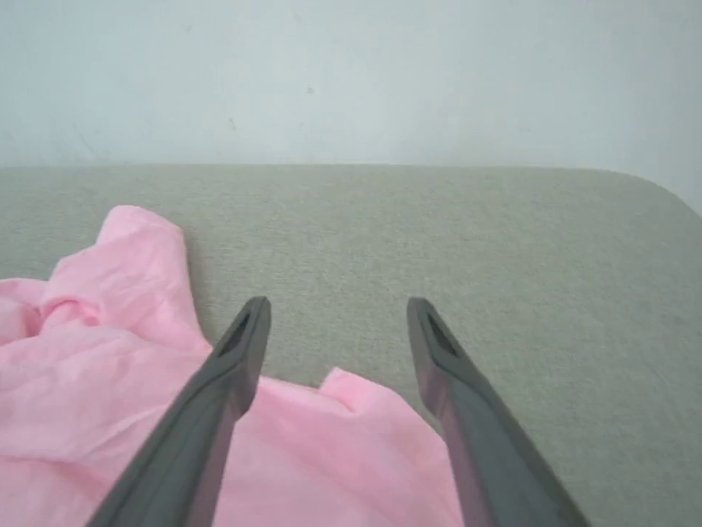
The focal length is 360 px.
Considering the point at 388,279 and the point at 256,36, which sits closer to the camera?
the point at 388,279

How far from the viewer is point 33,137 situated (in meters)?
0.586

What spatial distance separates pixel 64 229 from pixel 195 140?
0.293 metres

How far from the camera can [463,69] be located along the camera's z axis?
0.469 meters

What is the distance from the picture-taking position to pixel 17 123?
0.569 metres

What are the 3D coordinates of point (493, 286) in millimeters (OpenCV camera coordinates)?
(105, 17, 269)

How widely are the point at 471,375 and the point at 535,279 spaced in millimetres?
227

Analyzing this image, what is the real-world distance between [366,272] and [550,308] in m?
0.133

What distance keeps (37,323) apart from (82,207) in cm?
19.8

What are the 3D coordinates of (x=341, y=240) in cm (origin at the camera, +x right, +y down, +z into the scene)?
(-0.9, -2.0, 30.9)

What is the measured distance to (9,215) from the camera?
0.356 meters

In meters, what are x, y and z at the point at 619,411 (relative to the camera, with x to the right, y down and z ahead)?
(0.151, 0.083, 0.202)

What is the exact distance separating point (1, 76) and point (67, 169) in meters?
0.252

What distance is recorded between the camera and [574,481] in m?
0.177

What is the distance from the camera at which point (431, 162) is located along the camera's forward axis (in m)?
0.564

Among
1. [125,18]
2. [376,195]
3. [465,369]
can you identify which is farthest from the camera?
[125,18]

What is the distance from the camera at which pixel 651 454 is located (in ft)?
0.611

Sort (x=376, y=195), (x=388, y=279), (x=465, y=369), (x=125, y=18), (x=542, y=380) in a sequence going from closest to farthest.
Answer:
(x=465, y=369), (x=542, y=380), (x=388, y=279), (x=376, y=195), (x=125, y=18)

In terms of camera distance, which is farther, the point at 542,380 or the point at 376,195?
the point at 376,195

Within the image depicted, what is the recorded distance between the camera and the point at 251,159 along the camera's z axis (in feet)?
1.922

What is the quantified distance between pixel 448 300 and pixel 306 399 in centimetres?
12.5

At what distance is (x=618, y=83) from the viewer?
0.465m

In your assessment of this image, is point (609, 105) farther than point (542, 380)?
Yes
